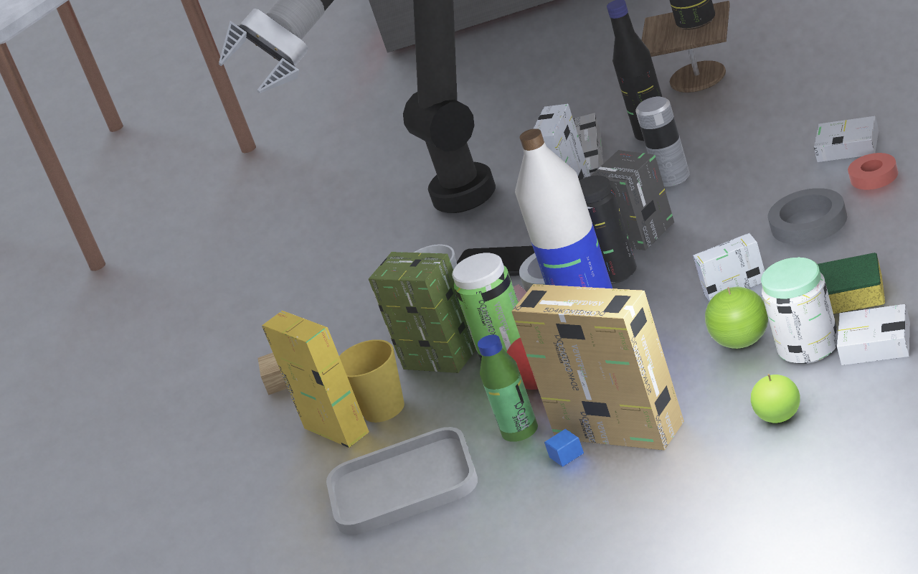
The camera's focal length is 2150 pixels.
Estimate the real-world distance between the block at 564,448 and pixel 90,534. In m, please. Number only. 0.69
How far from the camera would you say the block at 564,448 is in m? Number only. 2.76
Camera-to-pixel 348,107 range in m? Number only. 3.87
i need the depth for pixel 712,29
In m, please. Number only. 3.48
What's the 3D distance pixel 712,29 to the tray at 401,481 in m? Number only. 1.04
How far does the camera sit from the tray at 401,481 in m? Number only. 2.85
Between pixel 400,405 and the jar at 609,227, what's the distance in m? Number only. 0.39
What depth would a depth sensor at the camera report for the jar at 609,227 in m? Number only. 3.05
